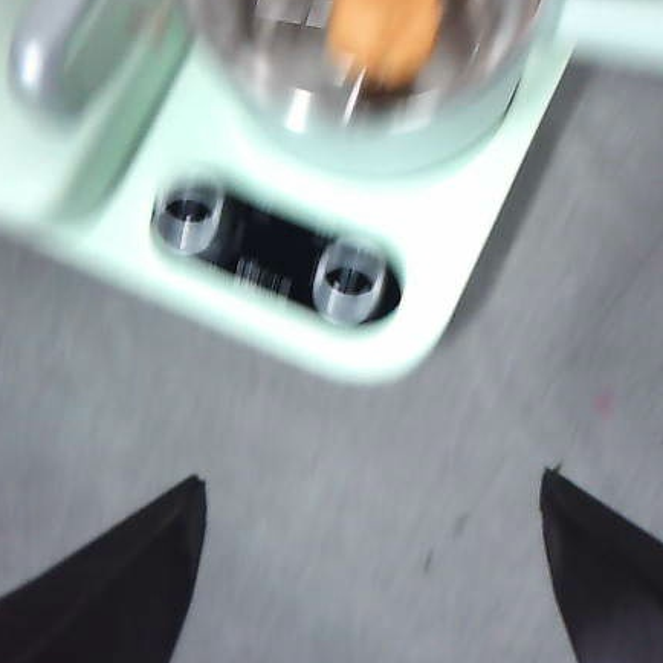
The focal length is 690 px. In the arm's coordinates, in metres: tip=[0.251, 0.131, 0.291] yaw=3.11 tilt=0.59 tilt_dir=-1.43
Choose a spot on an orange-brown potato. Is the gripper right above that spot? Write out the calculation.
Orange-brown potato: at (385, 17)
Going straight down, the gripper lands at: (418, 483)
Offset right in the picture ≈ -0.011 m
Offset up in the picture ≈ 0.194 m
Picture right, in the arm's axes = (cos(yaw), sin(yaw)) = (cos(3.11), sin(3.11)) = (-1.000, 0.032)
Picture up, in the arm's axes = (-sin(yaw), cos(yaw)) = (-0.032, -1.000)
Move = offset right * picture right + offset up * picture up = -0.011 * (-1.000, 0.032) + 0.194 * (-0.032, -1.000) = (0.005, -0.194) m
New position = tip + move = (0.251, 0.131) + (0.005, -0.194) = (0.256, -0.063) m
Distance to move = sqrt(0.005^2 + (-0.194)^2) = 0.194 m
Lined up (within 0.02 m)? 0.194 >= 0.02, so no
